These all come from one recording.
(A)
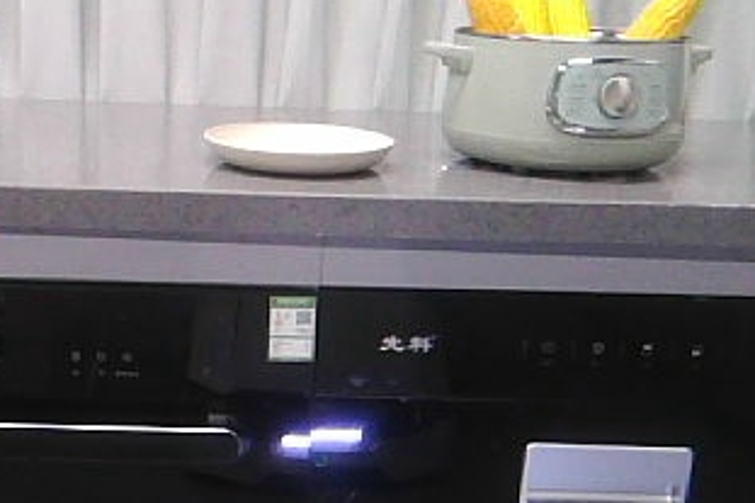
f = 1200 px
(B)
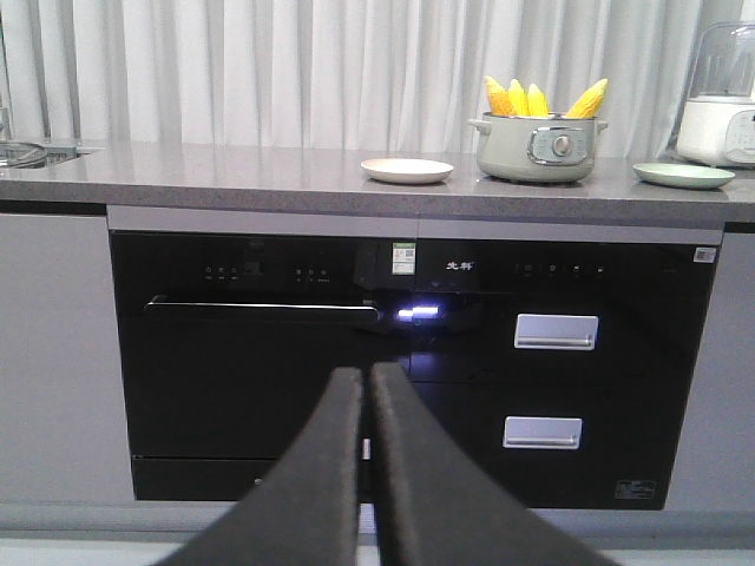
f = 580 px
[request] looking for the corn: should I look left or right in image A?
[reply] Right
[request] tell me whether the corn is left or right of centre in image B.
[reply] Right
